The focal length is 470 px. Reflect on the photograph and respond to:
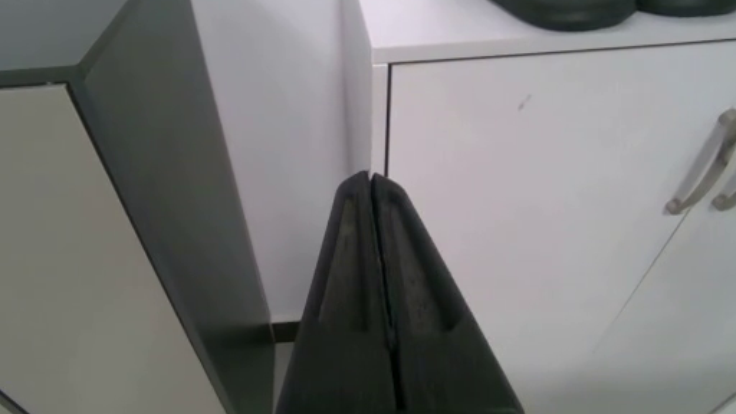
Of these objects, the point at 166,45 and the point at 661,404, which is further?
the point at 661,404

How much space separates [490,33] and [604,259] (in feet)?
0.71

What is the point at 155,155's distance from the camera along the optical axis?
329 millimetres

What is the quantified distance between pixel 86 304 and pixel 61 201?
117 mm

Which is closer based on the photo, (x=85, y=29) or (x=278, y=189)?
(x=85, y=29)

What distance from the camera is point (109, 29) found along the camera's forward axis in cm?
26.6

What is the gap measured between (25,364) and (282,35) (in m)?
0.40

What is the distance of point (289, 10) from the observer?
0.45 m

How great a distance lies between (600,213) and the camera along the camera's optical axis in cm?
33.8

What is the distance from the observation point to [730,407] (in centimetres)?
64.0

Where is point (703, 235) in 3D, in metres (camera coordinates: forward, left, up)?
(0.377, -0.255, -0.022)

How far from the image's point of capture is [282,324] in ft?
2.84

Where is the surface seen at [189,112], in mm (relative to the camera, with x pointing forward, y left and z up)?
(414, 162, 85)

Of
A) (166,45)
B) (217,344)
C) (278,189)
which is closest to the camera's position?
(166,45)

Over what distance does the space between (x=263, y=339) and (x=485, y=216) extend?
1.822 feet

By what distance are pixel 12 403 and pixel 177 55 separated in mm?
408

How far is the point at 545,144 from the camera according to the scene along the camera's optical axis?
302mm

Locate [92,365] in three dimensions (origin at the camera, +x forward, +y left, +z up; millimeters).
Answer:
(428, 263, -152)

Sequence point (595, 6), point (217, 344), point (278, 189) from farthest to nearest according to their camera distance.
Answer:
point (278, 189) > point (217, 344) > point (595, 6)

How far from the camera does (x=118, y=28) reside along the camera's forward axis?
10.76 inches

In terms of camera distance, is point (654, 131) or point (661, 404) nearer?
point (654, 131)

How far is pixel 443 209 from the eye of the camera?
322 millimetres

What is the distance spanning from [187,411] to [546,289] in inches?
16.09
